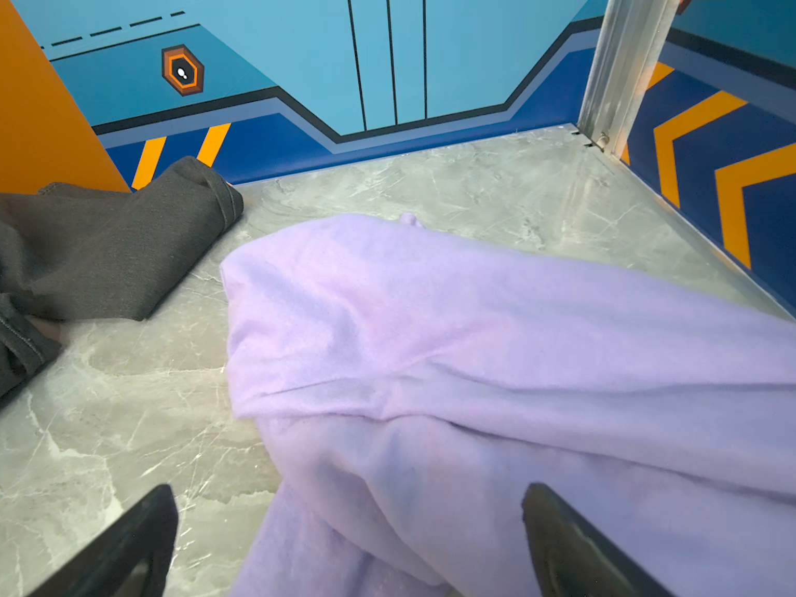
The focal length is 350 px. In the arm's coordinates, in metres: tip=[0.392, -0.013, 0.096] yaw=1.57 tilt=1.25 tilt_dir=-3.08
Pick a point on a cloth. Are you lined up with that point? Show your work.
Cloth: at (442, 370)
Spot straight below the gripper: (374, 556)
Offset right in the picture ≈ 0.038 m
Offset up in the picture ≈ 0.060 m
Picture right, in the arm's axes = (cos(yaw), sin(yaw)) = (cos(1.57), sin(1.57)) = (0.001, 1.000)
Picture up, in the arm's axes = (-sin(yaw), cos(yaw)) = (-1.000, 0.001)
Move = offset right · picture right + offset up · picture up = 0.038 · (0.001, 1.000) + 0.060 · (-1.000, 0.001) = (-0.060, 0.038) m
Goal = tip + move = (0.392, -0.013) + (-0.060, 0.038) = (0.332, 0.025) m
Length of the move = √((-0.060)² + 0.038²) = 0.071 m
Lined up (within 0.02 m)? 0.071 ≥ 0.02, so no
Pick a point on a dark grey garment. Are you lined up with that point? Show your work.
Dark grey garment: at (61, 254)
Spot straight below the gripper: (374, 556)
Offset right in the picture ≈ -0.295 m
Offset up in the picture ≈ 0.244 m
Picture right, in the arm's axes = (cos(yaw), sin(yaw)) = (cos(1.57), sin(1.57)) = (0.001, 1.000)
Picture up, in the arm's axes = (-sin(yaw), cos(yaw)) = (-1.000, 0.001)
Move = offset right · picture right + offset up · picture up = -0.295 · (0.001, 1.000) + 0.244 · (-1.000, 0.001) = (-0.244, -0.295) m
Goal = tip + move = (0.392, -0.013) + (-0.244, -0.295) = (0.148, -0.308) m
Length of the move = √((-0.244)² + (-0.295)²) = 0.383 m
Lined up (within 0.02 m)? 0.383 ≥ 0.02, so no
